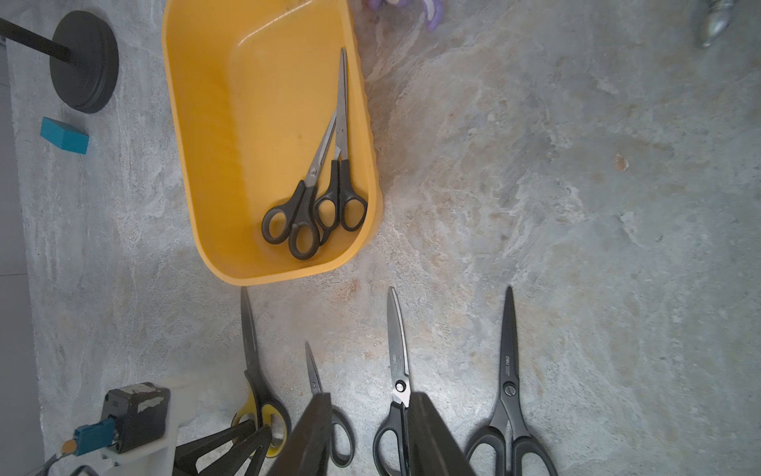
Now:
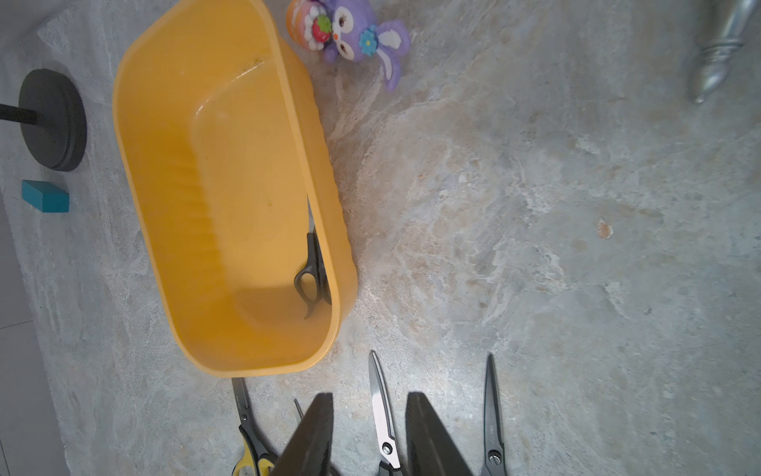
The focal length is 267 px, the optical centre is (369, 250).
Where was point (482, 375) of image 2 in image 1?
[500, 308]
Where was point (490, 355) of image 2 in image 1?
[509, 287]
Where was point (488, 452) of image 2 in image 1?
[502, 386]
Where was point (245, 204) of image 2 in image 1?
[276, 142]
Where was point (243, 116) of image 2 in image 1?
[284, 59]
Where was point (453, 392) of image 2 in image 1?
[470, 326]
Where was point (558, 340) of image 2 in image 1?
[575, 269]
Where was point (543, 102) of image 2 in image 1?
[569, 48]
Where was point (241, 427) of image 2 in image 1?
[247, 373]
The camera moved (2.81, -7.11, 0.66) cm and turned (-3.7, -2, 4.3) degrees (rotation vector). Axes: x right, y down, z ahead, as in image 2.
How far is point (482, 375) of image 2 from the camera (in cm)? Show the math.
Match in image 1: (500, 308)
Lens distortion: small, but non-square pixels can throw off triangulation
Depth by eye ≈ 21.2 cm
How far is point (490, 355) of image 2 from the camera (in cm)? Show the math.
Match in image 1: (509, 287)
Lens distortion: small
Without the rotation = (509, 287) rotated by (3.7, 2, -4.3) degrees = (522, 259)
Parallax in y = 259 − 355 = -96 px
Pixels from centre = 259 − 250 = 9 px
Depth = (focal length × move down − pixels from centre × move ahead) ÷ parallax = (267 × (-7.11) − 9 × 0.66) ÷ (-96) = (-1898.37 − 5.94) ÷ (-96) = -1904.31 ÷ (-96) = 19.8 cm
